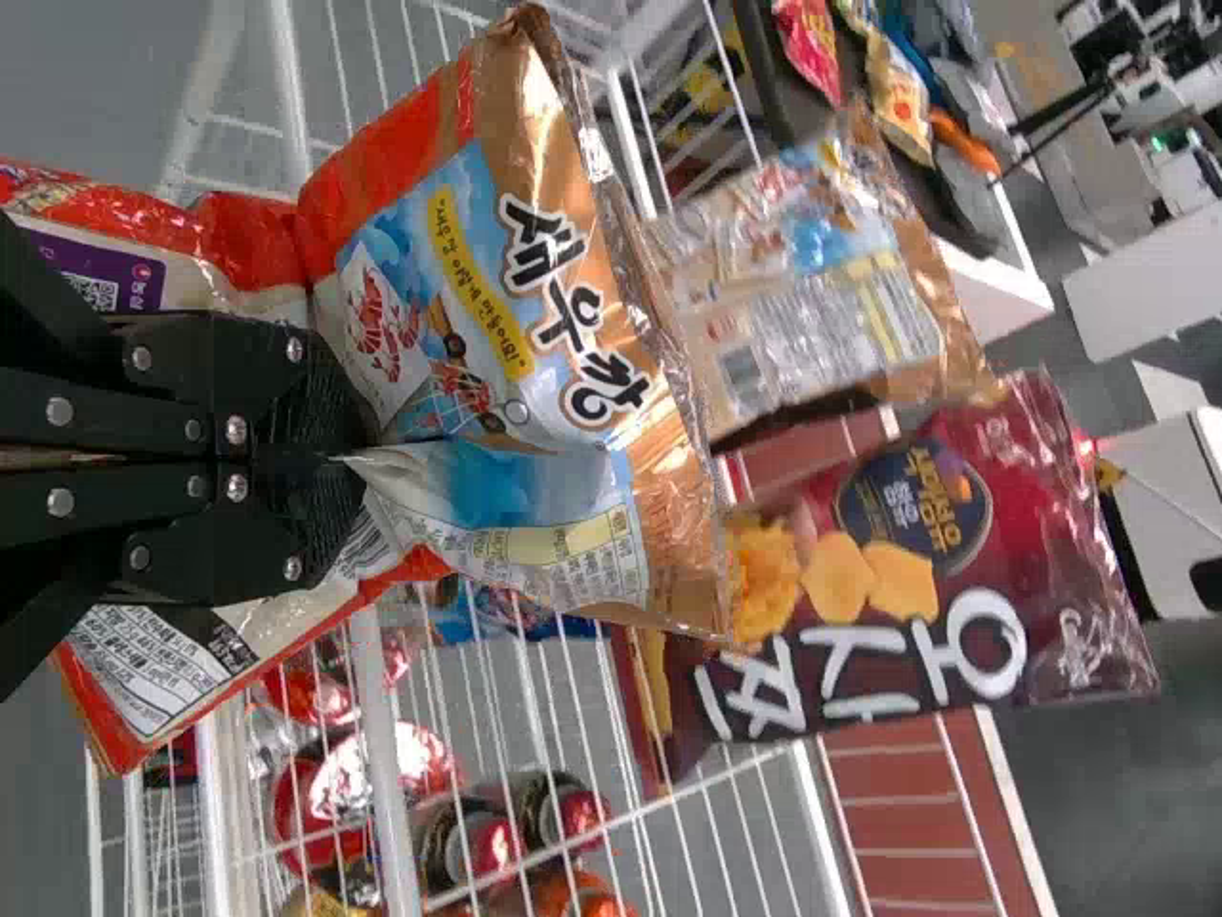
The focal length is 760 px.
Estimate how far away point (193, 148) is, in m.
0.558
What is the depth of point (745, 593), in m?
0.358
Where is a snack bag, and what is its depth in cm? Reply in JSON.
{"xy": [930, 574], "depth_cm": 34.1}
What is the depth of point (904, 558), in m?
0.345
